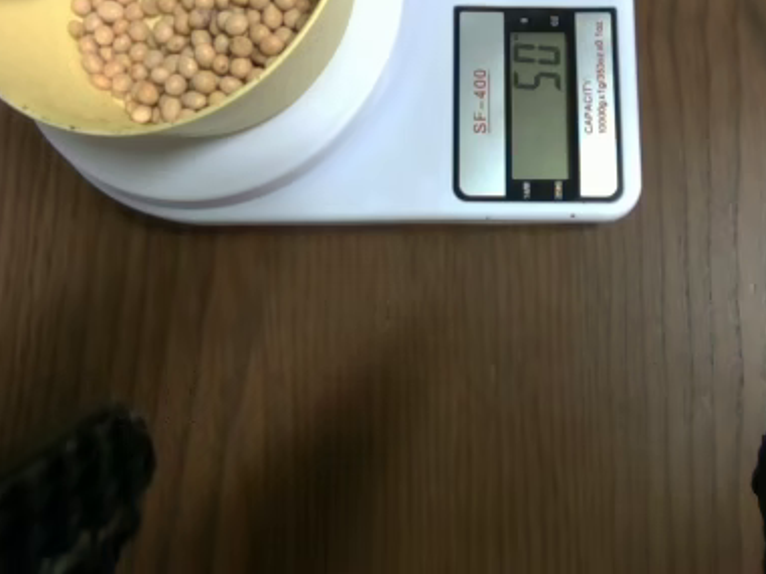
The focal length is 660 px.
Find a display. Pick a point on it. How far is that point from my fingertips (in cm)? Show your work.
Where the fingertips would meet: at (452, 444), depth ≈ 9.5 cm
Display: at (541, 79), depth ≈ 21.8 cm
Forward = object depth − fingertip depth = 21.8 − 9.5 = 12.3 cm
Right of the fingertips ≈ 2.8 cm
Down from the fingertips ≈ -7.8 cm
Total distance = √(forward² + right² + down²) = √(12.3² + 2.8² + (-7.8)²) = 14.8 cm
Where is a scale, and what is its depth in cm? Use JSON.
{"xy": [460, 121], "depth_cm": 21.6}
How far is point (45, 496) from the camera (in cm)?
7.6
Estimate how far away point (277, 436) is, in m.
0.220
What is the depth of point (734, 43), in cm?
23.1
